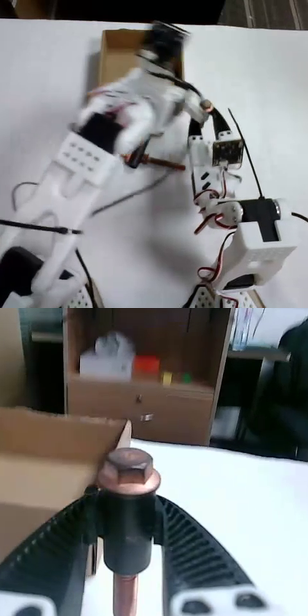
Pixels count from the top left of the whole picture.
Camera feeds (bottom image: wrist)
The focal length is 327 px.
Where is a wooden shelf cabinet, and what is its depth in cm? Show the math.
Position in the image: (147, 402)
Endpoints: (63, 357), (224, 366)
Span in the image = √((224 − 63)² + (366 − 357)²) = 161 px
True span ≈ 55.3 cm
Distance from the camera = focal length × true span ÷ span in the image = 327 × 55.3 ÷ 161 = 112.3 cm
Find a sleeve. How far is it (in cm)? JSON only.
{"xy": [126, 530], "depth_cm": 11.6}
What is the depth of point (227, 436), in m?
2.022
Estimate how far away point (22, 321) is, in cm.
156.1
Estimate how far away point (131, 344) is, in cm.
129.6
